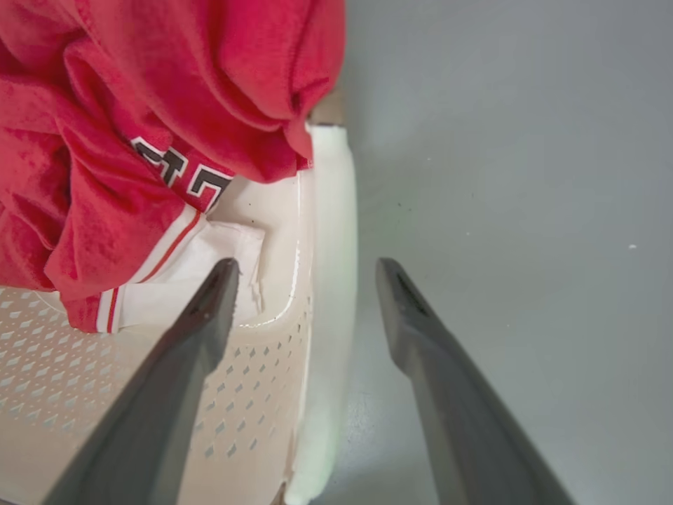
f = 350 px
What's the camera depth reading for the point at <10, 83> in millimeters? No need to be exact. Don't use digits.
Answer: one hundred fifty-two millimetres
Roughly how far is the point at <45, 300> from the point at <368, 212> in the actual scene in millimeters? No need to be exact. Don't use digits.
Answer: two hundred sixty-nine millimetres
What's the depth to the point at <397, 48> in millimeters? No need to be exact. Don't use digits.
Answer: two hundred thirty-one millimetres
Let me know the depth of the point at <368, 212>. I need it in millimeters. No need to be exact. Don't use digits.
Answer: two hundred fifty-six millimetres
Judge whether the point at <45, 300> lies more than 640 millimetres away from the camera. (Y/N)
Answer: N
